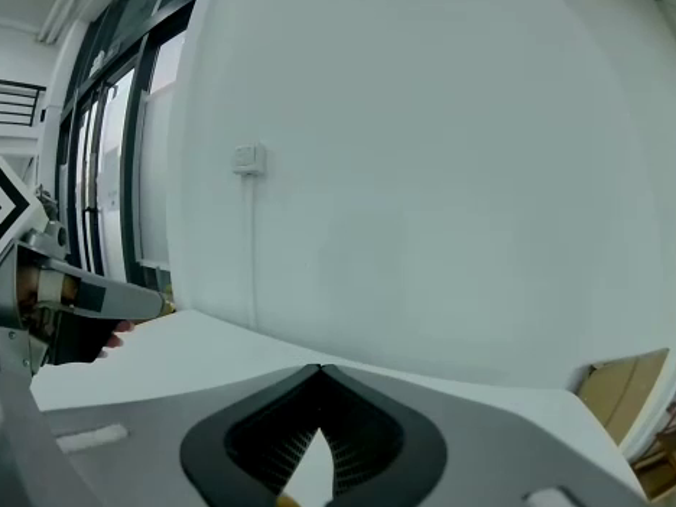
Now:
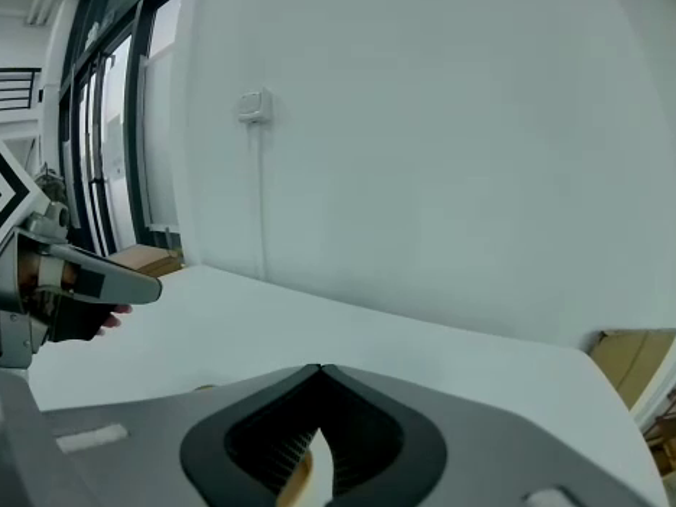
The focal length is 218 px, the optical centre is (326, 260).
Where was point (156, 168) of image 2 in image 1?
[150, 204]
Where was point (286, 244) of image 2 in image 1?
[276, 295]
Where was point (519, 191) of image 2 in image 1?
[502, 244]
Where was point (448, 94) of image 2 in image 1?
[434, 154]
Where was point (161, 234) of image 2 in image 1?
[151, 271]
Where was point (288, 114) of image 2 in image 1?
[281, 169]
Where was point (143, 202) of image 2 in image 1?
[135, 237]
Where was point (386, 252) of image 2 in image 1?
[374, 305]
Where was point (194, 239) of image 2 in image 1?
[184, 283]
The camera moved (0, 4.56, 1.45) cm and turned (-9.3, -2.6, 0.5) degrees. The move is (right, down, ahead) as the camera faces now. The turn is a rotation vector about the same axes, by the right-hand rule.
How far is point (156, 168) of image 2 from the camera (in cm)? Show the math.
Match in image 1: (150, 204)
Lens distortion: too large to triangulate
Estimated depth ~ 113.3 cm
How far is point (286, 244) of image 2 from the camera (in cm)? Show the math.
Match in image 1: (276, 295)
Lens distortion: small
Corrected for the turn = (276, 295) rotated by (9.3, 2.6, -0.5) degrees = (287, 260)
Shift in y = 260 - 244 = 16 px
Pixels from centre = 260 - 260 = 0 px
Depth = (focal length * move down - pixels from centre * move ahead) / shift = (218 * 4.56 - 0 * 1.45) / 16 = (994.08 - 0) / 16 = 994.08 / 16 = 62.1 cm
